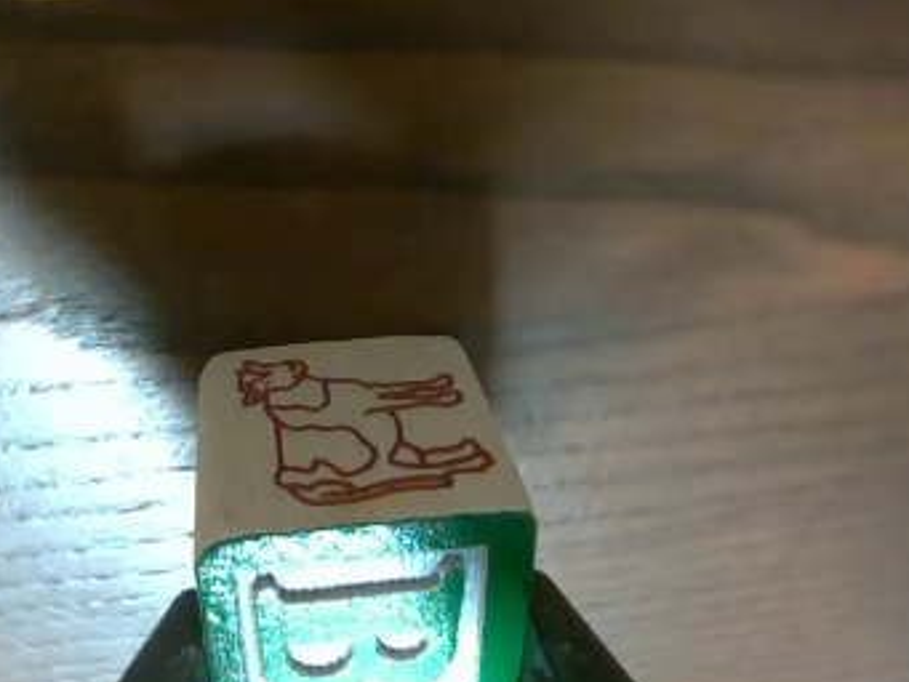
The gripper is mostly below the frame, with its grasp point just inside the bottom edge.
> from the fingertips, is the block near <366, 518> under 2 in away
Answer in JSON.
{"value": true}
